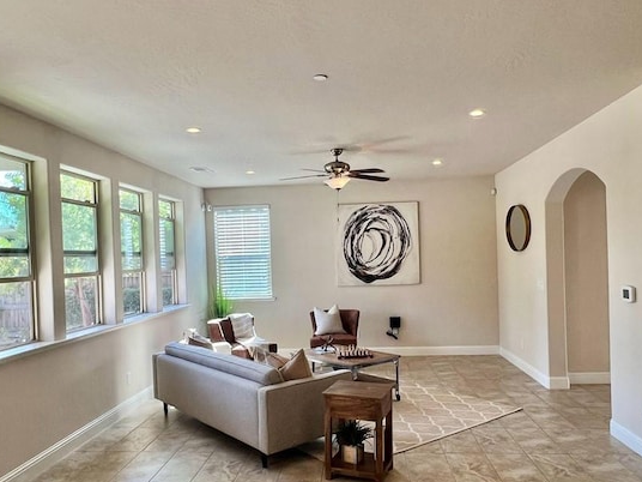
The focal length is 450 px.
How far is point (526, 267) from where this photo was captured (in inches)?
230

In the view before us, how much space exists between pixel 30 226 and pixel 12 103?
972 millimetres

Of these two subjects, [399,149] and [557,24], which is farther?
[399,149]

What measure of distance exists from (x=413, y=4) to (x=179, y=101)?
191cm

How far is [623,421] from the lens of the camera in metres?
3.72

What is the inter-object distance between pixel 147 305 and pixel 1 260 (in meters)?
2.40

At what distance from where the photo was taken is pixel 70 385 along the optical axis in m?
3.83

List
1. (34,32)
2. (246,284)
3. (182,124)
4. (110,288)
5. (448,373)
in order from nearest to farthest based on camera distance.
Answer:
(34,32) → (182,124) → (110,288) → (448,373) → (246,284)

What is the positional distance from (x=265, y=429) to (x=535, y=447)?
2.20m

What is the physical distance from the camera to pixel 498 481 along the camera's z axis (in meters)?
3.11

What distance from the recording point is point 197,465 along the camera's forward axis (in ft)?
11.2

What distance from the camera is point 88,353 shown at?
413cm

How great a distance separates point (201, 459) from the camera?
139 inches

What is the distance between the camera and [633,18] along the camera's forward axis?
2.38m

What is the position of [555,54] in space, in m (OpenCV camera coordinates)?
(1.39, -1.10, 2.78)

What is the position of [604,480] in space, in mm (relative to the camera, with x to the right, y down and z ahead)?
(1939, 1638, 3085)

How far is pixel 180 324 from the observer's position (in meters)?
6.38

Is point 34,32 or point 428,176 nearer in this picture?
point 34,32

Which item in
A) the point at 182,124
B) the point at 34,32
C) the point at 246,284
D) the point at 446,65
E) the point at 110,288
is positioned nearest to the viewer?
the point at 34,32

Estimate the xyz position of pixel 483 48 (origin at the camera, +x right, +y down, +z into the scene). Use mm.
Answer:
(926, -1095, 2660)

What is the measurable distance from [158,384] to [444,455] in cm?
284

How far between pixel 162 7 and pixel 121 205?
356 centimetres

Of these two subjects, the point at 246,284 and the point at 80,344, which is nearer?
the point at 80,344
